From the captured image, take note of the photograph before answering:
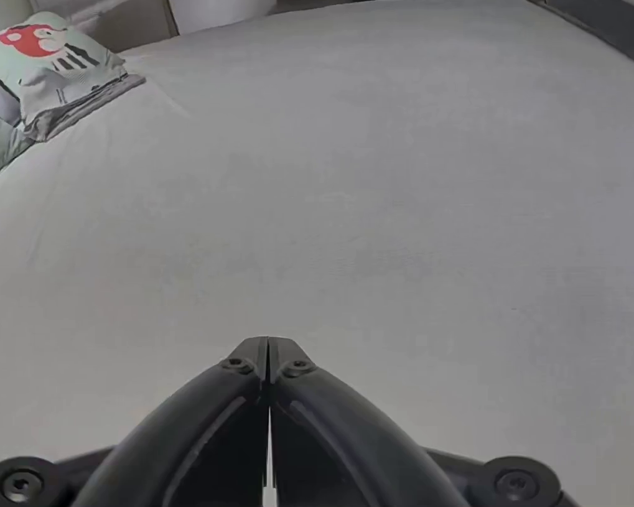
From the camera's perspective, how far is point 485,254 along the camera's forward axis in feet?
0.938

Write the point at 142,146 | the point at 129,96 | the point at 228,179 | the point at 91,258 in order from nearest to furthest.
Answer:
1. the point at 91,258
2. the point at 228,179
3. the point at 142,146
4. the point at 129,96

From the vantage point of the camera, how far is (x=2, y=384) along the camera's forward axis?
9.46 inches

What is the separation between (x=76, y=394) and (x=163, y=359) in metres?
0.087

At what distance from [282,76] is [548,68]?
0.505 m

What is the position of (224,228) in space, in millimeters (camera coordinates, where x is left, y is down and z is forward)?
(94, -24, 350)

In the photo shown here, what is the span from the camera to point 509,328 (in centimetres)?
24.0

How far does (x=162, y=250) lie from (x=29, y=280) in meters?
0.187

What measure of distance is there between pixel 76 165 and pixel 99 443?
19.03 inches

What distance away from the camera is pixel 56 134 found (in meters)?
0.627

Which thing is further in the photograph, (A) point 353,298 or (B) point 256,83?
(B) point 256,83

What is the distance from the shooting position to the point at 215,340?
267 mm

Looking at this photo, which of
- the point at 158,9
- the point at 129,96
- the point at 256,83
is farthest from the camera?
the point at 158,9

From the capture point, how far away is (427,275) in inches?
11.14

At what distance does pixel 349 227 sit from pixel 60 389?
30.0 centimetres

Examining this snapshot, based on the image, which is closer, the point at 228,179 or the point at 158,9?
the point at 228,179

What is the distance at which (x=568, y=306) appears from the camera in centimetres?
23.8

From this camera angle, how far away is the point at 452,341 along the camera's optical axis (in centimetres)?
24.3

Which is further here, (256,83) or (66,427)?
(256,83)

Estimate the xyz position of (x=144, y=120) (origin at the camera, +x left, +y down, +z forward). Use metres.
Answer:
(0.320, -0.241, 0.570)

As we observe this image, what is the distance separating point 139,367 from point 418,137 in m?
0.387

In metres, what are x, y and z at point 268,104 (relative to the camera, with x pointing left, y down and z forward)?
(0.076, -0.239, 0.528)

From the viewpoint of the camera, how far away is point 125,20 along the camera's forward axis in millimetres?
1665
